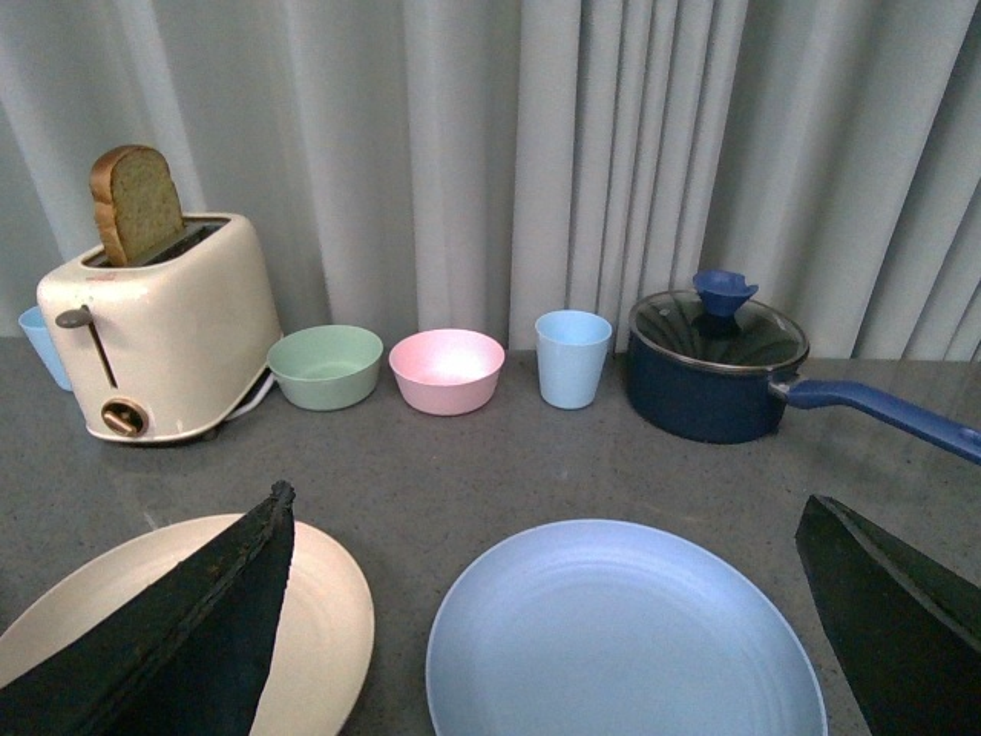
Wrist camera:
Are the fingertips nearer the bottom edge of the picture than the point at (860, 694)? No
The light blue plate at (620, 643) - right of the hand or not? Yes
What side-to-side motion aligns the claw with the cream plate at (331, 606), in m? 0.111 m left
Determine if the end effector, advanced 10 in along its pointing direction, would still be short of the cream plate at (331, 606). No
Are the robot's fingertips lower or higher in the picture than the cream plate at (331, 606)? Higher
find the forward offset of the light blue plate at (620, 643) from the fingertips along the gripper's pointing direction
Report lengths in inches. 6.9 in
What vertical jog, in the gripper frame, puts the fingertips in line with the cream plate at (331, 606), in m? 0.256 m down
